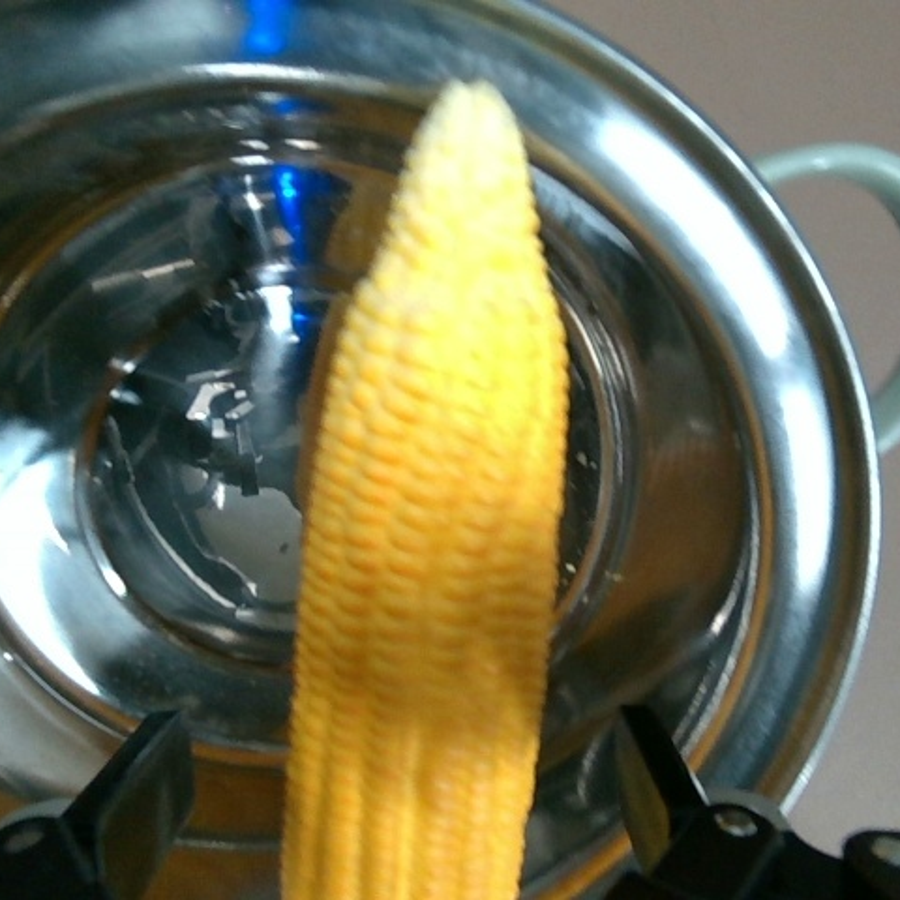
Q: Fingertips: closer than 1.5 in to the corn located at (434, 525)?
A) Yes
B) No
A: B
